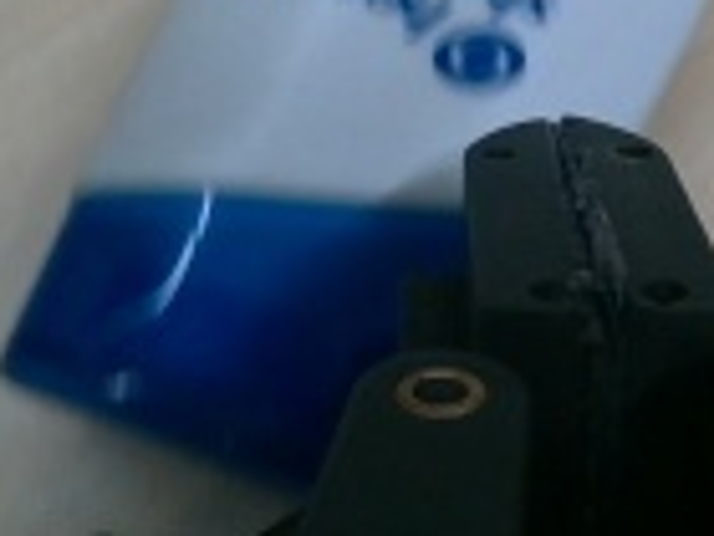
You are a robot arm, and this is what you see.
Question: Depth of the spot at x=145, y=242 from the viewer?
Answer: 13.0cm

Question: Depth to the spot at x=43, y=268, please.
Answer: 13.8cm

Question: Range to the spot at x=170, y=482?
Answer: 14.0cm

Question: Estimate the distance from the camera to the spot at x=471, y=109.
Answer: 12.4cm

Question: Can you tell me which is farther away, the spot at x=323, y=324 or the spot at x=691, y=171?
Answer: the spot at x=691, y=171

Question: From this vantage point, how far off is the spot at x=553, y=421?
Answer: 8.0cm

